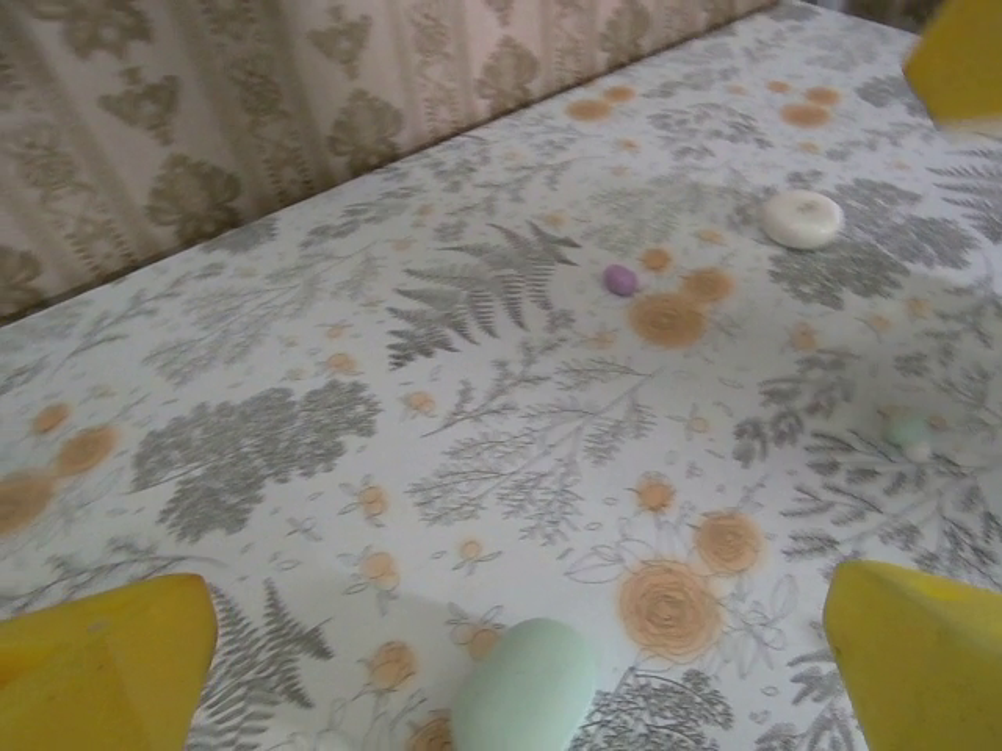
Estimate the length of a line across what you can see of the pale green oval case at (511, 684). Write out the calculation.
Real span ≈ 4.8 cm
Edges: (462, 684), (595, 684)
Apparent span = 595 − 462 = 133 px
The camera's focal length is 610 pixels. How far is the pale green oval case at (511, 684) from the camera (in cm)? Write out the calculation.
Distance = focal length × real span / apparent span = 610 × 4.8 / 133 = 22.0 cm
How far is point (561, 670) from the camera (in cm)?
21.8
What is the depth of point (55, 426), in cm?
34.1
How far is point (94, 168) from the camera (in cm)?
39.6
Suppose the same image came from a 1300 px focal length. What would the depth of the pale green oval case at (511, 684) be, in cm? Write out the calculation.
Distance = focal length × real span / apparent span = 1300 × 4.8 / 133 = 46.9 cm
